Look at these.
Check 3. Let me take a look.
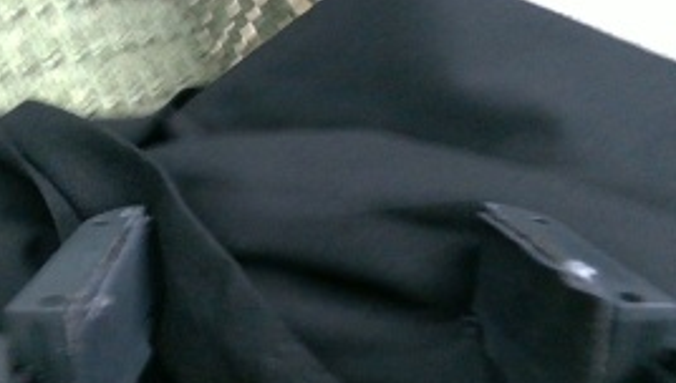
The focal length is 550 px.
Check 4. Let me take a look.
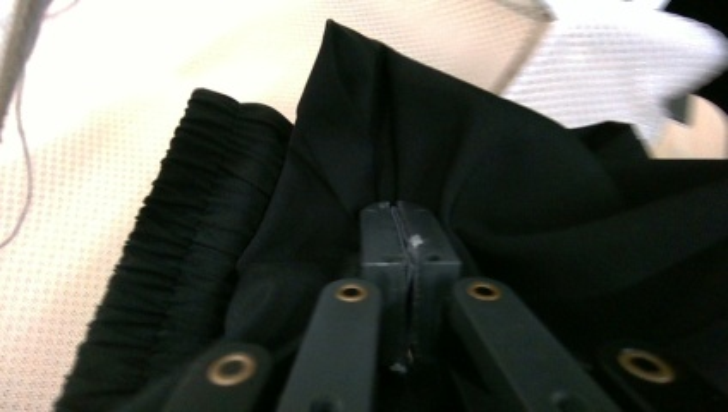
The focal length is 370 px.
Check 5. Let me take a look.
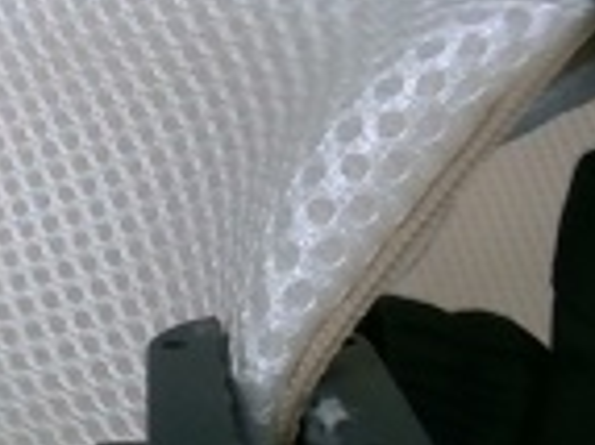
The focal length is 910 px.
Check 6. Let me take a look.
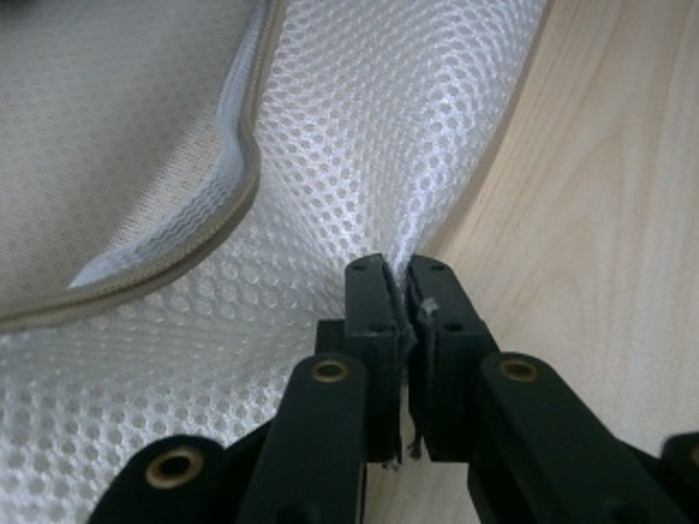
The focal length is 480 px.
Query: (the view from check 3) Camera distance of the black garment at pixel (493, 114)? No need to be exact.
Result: 5 inches
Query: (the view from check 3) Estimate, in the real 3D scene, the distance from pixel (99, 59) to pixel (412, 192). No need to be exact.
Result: 7 inches
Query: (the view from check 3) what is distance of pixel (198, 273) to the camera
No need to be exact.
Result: 4 inches
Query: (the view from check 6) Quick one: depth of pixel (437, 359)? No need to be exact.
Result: 3 inches
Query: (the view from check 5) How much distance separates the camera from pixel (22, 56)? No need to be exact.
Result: 6 inches
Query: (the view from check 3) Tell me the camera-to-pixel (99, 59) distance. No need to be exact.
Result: 9 inches
